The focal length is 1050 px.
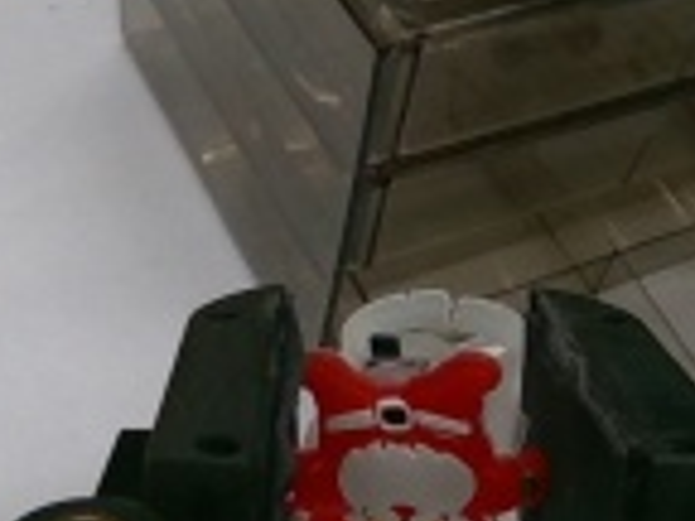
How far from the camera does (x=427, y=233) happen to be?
0.23 metres

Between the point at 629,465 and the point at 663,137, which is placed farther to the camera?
the point at 663,137

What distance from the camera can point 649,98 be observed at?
0.23 metres

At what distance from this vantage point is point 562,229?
28.7 cm

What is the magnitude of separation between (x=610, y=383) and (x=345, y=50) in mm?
114

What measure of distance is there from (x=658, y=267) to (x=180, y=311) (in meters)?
0.13

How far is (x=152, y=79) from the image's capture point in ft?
1.01

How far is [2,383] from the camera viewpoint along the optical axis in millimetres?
246

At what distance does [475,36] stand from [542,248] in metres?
0.11

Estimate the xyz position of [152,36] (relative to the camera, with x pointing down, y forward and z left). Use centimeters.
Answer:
(-6.1, 29.4, 5.4)

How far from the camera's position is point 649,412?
8.3 cm

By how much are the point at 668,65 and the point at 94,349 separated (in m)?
0.15

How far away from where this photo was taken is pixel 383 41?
17.9 cm

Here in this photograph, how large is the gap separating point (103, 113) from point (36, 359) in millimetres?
85

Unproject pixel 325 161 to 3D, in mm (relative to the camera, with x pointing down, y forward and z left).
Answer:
(-19, 211, 4)

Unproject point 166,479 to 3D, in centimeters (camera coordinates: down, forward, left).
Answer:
(1.6, 7.6, 1.3)

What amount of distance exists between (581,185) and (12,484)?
0.15 meters

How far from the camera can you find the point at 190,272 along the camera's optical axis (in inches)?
10.81

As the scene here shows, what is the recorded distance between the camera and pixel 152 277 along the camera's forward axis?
0.27 meters
